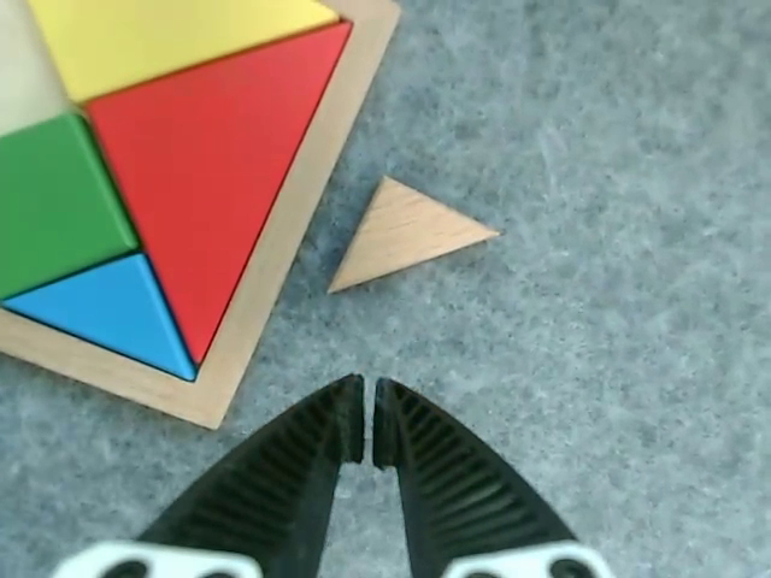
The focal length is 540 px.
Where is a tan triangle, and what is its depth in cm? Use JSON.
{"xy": [407, 229], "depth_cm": 14.1}
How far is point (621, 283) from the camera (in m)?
0.156
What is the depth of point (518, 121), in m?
0.151
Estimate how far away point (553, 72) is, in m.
0.152
